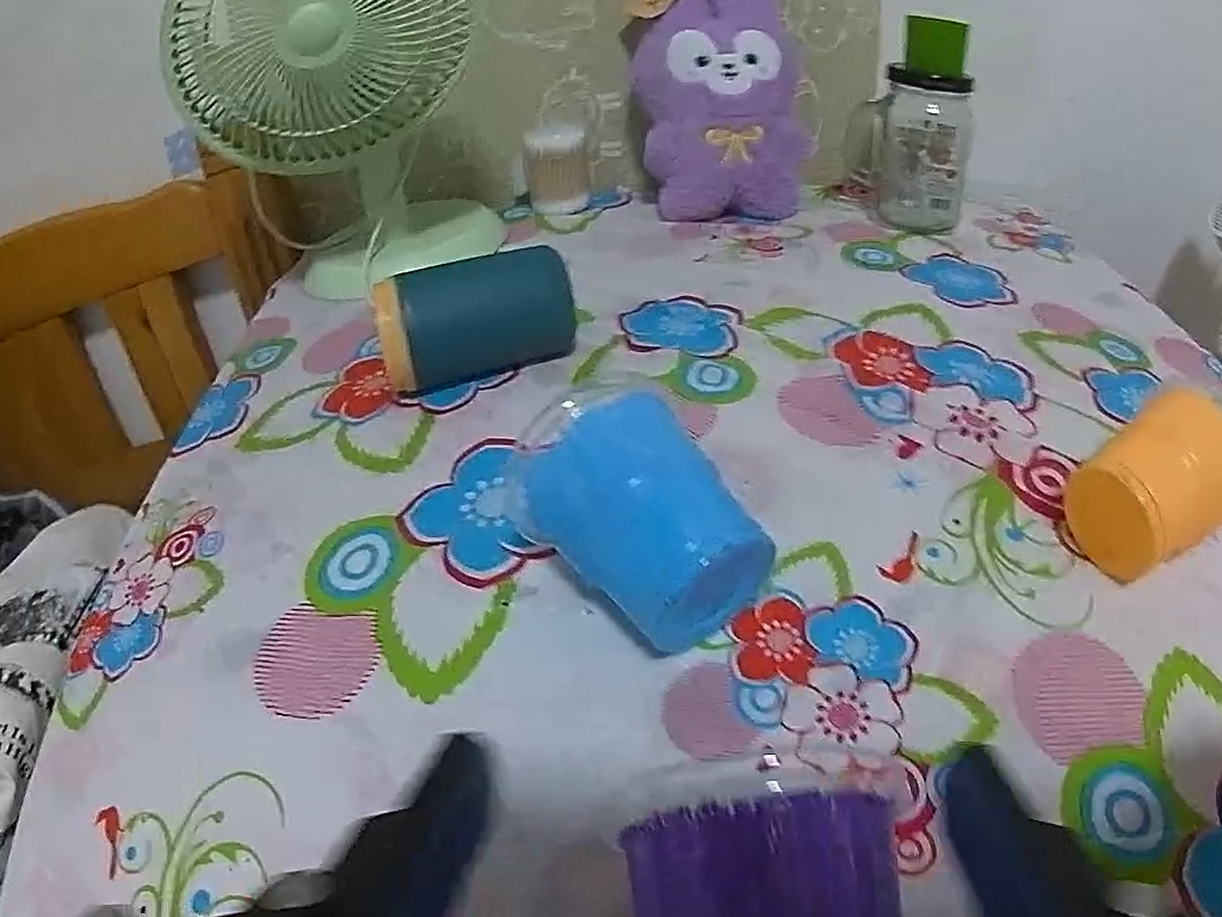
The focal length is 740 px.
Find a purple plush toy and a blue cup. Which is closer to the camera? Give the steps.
Purple plush toy: pixel (724, 100), depth ≈ 50.0 cm
Blue cup: pixel (639, 530), depth ≈ 23.2 cm
Compare the depths: 23.2 < 50.0
Closer: blue cup
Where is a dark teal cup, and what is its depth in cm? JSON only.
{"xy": [479, 313], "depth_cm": 36.1}
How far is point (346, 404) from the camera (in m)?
0.378
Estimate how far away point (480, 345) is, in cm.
36.9
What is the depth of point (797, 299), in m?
0.458
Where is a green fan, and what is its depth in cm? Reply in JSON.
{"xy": [323, 38], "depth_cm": 31.1}
